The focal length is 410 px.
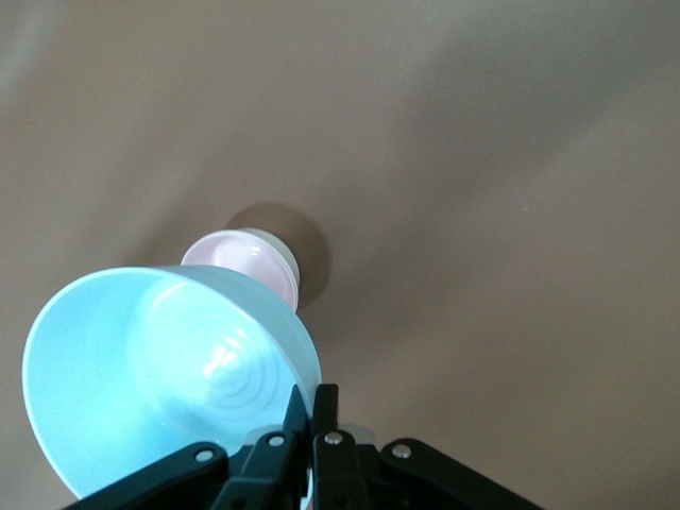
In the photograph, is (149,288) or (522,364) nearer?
(149,288)

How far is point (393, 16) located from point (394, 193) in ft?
0.470

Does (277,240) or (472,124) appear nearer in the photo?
(472,124)

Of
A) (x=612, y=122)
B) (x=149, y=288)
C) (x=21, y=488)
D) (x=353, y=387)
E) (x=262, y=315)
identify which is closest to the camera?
(x=262, y=315)

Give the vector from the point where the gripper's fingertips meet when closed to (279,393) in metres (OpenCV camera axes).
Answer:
(-0.019, 0.005, 0.031)

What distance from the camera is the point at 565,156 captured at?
33.6 cm

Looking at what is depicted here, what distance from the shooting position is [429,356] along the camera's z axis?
42.9 centimetres

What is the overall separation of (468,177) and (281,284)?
0.629ft

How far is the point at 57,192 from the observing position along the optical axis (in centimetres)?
43.5

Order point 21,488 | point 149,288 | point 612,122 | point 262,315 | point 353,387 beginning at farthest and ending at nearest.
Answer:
point 21,488
point 353,387
point 612,122
point 149,288
point 262,315

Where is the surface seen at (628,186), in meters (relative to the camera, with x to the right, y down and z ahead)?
(0.234, -0.058, 0.334)

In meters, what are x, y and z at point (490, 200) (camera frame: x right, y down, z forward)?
(0.130, -0.050, 0.361)

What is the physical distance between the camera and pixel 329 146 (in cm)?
37.1

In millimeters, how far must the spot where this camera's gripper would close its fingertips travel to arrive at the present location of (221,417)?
64

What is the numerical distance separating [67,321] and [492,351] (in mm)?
368

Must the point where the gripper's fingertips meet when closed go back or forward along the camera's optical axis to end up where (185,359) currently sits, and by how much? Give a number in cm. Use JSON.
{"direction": "forward", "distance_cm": 3.2}

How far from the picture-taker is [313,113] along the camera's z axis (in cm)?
36.3

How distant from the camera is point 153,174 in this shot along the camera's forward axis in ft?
1.347

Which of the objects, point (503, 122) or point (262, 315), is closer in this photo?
point (262, 315)

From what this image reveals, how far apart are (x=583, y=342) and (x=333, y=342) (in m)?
0.247

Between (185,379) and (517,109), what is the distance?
12.26 inches

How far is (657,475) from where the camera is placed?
0.410 meters

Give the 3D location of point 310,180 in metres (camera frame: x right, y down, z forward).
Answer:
(-0.030, -0.072, 0.386)

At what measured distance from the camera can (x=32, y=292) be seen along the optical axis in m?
0.488

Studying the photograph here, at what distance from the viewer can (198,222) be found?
16.54 inches

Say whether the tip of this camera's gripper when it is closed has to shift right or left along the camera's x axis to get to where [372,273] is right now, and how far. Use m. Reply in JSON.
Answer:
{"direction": "right", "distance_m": 0.040}

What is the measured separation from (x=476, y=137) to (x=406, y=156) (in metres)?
0.060
